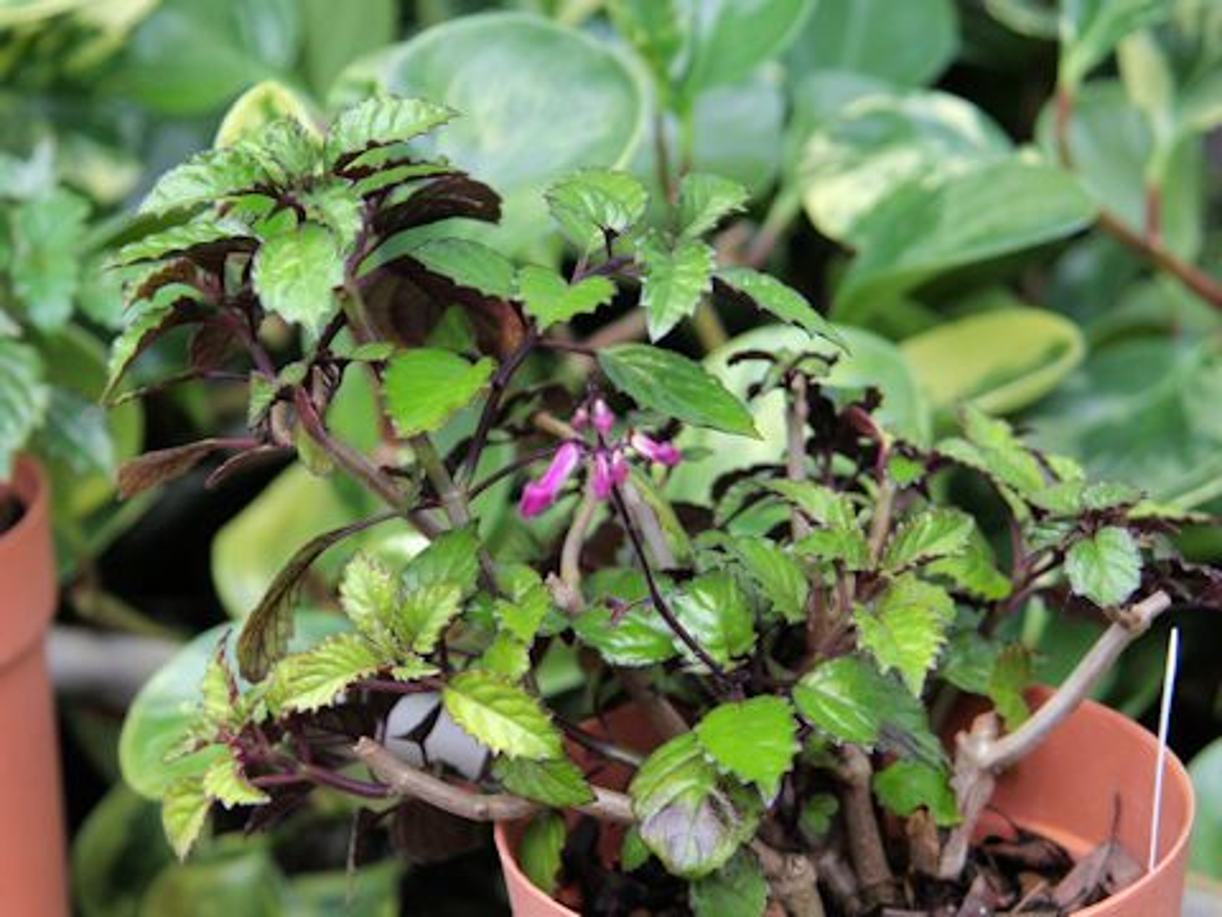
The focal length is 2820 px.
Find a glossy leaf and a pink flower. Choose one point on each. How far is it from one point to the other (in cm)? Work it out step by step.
Glossy leaf: at (991, 365), depth ≈ 72.7 cm
Pink flower: at (551, 482), depth ≈ 50.0 cm
Gap across the image ≈ 11.2 cm
Depth gap = 72.7 - 50.0 = 22.7 cm
Straight-line distance = √(gap across the image² + depth gap²) = √(11.2² + 22.7²) = 25.3 cm
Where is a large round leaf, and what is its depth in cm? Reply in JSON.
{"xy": [520, 105], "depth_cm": 65.3}
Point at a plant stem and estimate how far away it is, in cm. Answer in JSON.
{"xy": [1034, 729], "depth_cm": 51.7}
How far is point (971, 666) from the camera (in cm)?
54.0
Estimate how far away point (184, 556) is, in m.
0.919
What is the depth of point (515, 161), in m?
0.646
